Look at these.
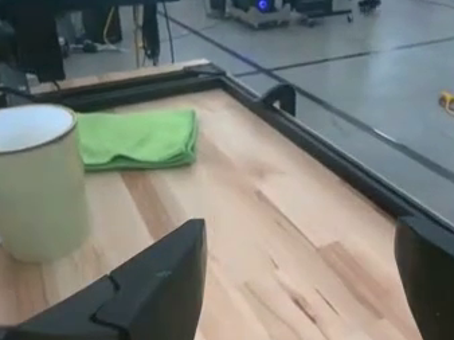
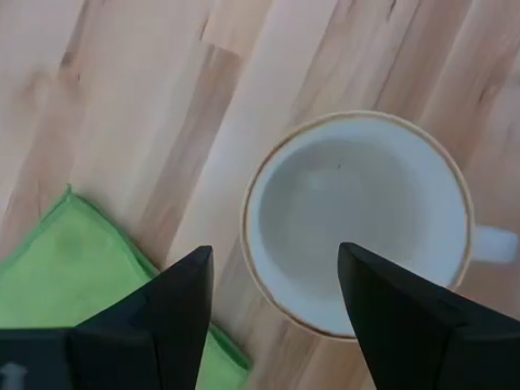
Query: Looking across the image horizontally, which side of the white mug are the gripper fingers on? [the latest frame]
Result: left
